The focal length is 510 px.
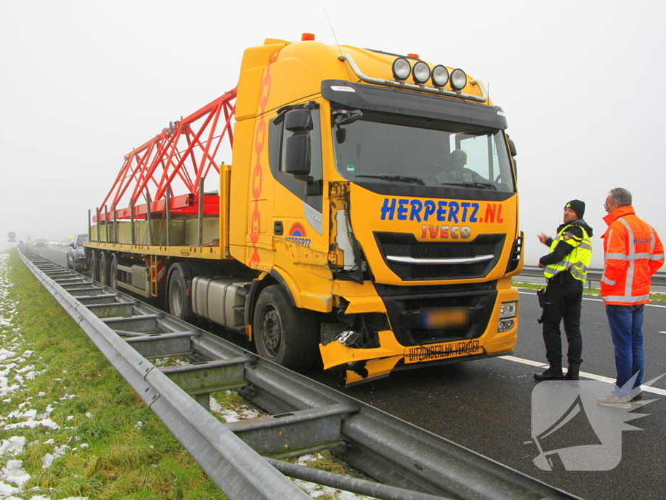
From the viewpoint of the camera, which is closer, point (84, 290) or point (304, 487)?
point (304, 487)

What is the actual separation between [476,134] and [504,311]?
1.84 metres

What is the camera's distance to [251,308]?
19.0 feet

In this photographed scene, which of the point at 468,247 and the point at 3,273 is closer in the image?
the point at 468,247

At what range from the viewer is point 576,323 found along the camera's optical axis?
4.90 m

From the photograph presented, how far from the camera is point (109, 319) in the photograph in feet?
17.2

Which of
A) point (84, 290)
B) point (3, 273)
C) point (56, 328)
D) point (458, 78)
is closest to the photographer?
point (458, 78)

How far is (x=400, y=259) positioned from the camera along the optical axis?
443cm

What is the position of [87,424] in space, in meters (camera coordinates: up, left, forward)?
(-1.24, 1.74, 3.56)

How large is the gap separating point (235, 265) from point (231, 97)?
10.9 ft

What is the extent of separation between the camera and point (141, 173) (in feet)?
42.4

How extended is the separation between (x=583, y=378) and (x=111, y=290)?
741cm

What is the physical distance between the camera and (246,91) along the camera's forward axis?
609cm

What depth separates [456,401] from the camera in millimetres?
4551

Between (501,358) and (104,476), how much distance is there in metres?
4.70

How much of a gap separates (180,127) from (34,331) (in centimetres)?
535

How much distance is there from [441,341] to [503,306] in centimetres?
83

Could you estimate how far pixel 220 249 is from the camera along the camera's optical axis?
21.6 feet

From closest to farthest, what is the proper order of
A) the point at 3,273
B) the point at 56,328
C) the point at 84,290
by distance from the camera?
1. the point at 56,328
2. the point at 84,290
3. the point at 3,273

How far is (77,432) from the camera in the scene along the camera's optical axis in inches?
136

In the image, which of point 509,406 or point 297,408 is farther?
point 509,406

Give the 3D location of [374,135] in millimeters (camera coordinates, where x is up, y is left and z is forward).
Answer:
(1059, -386, 4695)

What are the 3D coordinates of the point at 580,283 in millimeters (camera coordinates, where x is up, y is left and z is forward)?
(-323, -2382, 4896)
